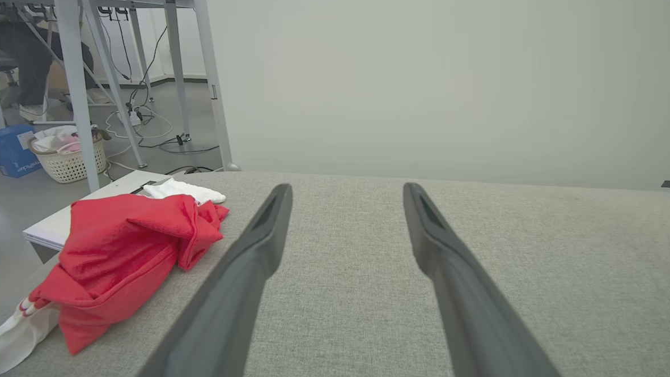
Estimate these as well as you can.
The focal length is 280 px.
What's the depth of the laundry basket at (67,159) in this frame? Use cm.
It's roughly 107.6 cm from the lens.

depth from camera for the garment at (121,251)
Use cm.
24.5 cm from the camera.

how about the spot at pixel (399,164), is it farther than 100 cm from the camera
no

